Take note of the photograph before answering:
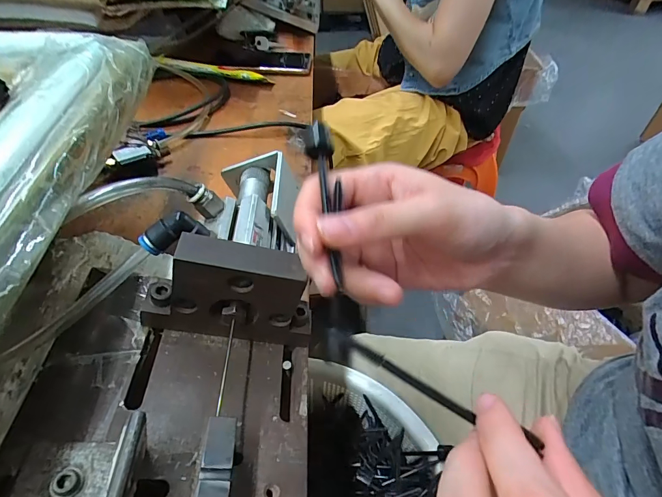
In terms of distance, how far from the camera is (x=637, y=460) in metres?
0.258

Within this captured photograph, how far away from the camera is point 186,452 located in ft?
0.650

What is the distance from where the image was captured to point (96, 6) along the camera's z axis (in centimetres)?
49.9

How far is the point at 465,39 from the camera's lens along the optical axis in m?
0.721

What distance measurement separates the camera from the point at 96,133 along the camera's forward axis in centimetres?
23.3

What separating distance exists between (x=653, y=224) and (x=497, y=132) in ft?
2.458

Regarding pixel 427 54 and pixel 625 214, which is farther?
pixel 427 54

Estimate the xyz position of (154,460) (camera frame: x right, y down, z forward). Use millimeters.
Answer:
(-89, 106, 192)

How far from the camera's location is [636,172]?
0.271 meters

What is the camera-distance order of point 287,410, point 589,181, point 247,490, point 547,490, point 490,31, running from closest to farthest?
point 547,490, point 247,490, point 287,410, point 490,31, point 589,181

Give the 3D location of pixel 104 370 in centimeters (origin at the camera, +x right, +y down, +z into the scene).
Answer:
(-12.6, 6.8, 21.2)

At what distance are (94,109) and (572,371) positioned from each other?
472 mm

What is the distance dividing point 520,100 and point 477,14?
83.5 centimetres

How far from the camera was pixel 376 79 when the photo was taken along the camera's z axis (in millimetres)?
1065

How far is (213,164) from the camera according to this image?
43.3 cm

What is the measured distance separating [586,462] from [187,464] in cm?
29.7

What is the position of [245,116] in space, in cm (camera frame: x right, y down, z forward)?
(-12.1, -18.7, 54.0)

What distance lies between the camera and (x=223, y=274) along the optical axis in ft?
0.662

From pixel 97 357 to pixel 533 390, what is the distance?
0.383 meters

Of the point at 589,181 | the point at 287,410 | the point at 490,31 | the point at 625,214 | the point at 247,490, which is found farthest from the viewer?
the point at 589,181

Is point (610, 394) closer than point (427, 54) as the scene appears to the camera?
Yes

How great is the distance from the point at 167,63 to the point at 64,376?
536mm

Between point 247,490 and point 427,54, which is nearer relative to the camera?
point 247,490
